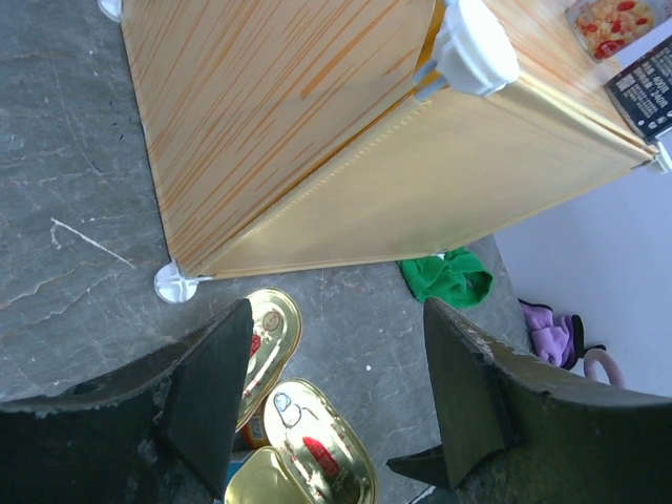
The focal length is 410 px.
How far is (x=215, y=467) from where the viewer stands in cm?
10.3

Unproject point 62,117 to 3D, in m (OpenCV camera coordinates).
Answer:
(-0.240, -0.115, 0.346)

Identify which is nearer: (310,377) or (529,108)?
(529,108)

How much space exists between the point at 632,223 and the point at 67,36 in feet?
2.780

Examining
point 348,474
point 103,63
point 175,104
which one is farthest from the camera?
point 103,63

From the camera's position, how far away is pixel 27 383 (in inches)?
10.58

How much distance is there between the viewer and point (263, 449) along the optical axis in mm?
308

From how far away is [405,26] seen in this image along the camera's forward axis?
16.7 cm

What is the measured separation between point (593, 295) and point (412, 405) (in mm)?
476

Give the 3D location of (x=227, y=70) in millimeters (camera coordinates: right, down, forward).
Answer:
(-77, -121, 272)

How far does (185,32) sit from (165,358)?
30.9 centimetres

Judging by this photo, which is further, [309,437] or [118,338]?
[309,437]

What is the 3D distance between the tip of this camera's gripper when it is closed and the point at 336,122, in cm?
9.8

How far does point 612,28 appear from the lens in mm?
374

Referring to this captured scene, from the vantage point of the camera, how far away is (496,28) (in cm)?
14.8

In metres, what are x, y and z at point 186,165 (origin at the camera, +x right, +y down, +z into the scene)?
(-0.125, -0.069, 0.328)

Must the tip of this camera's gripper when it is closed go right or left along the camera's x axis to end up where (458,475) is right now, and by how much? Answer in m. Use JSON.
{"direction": "right", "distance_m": 0.032}

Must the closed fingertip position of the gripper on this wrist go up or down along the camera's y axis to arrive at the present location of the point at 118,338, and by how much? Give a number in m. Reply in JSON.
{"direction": "down", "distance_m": 0.048}

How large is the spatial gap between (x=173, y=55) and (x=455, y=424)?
34.8 cm

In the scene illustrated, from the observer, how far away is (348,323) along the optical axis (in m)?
0.483

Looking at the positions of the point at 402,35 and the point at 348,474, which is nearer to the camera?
the point at 402,35

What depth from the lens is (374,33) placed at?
7.07 inches

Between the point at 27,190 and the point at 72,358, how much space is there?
0.438 feet

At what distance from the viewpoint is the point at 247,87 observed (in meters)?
0.256

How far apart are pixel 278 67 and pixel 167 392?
8.00 inches

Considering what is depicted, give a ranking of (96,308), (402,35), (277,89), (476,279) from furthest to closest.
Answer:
1. (476,279)
2. (96,308)
3. (277,89)
4. (402,35)

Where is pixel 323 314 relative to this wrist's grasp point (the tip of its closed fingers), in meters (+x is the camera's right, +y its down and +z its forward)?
(-0.019, 0.052, 0.314)
